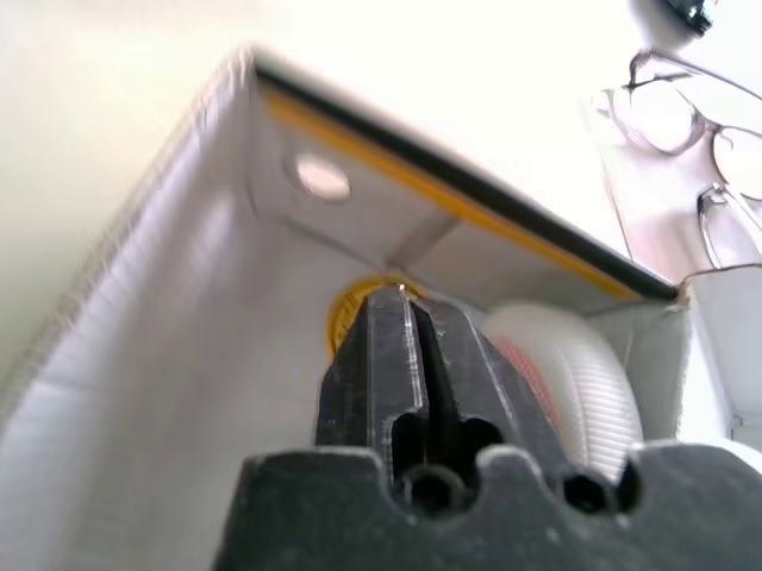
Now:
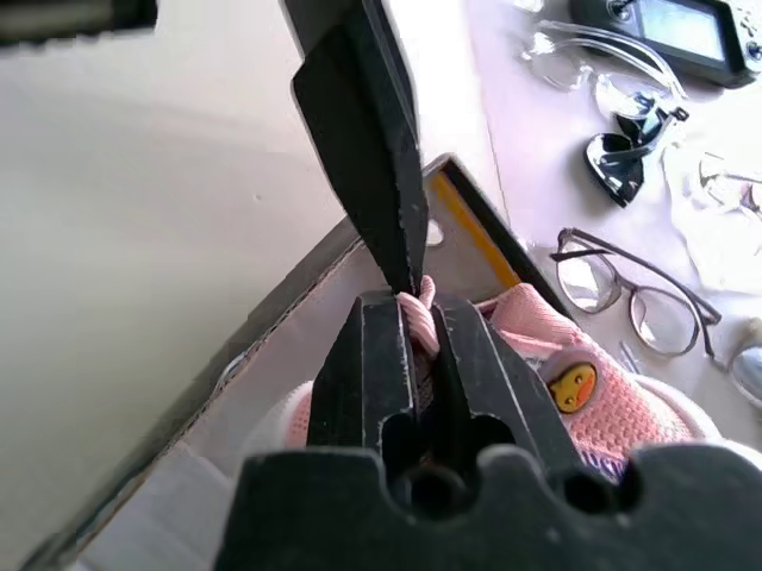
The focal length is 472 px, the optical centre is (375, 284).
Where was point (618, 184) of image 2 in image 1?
[692, 11]
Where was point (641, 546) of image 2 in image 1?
on the gripper
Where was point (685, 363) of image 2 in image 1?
out of view
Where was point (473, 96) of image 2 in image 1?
out of view
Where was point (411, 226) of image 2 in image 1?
moved
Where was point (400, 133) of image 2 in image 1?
moved
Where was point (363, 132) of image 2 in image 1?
moved
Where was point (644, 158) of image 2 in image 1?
out of view
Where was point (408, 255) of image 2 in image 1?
moved
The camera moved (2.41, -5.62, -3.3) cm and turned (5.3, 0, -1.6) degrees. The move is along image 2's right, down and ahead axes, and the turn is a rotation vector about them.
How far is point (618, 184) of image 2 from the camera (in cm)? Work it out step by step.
Same point in image 1: (692, 11)
Lens distortion: small
Corrected for the turn = (692, 11) rotated by (-5.3, 0, 1.6) degrees = (684, 75)
Shift in y = 75 - 184 = -109 px
Pixels from centre = 75 - 284 = -209 px
Depth = (focal length * move down - pixels from centre * move ahead) / shift = (472 * (-5.62) - (-209) * (-3.3)) / (-109) = (-2652.64 - 689.7) / (-109) = -3342.34 / (-109) = 30.7 cm
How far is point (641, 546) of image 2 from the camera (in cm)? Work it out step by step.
Same point in image 1: it moves with the camera, so can't triangulate
Estimated depth ~ 4.8 cm
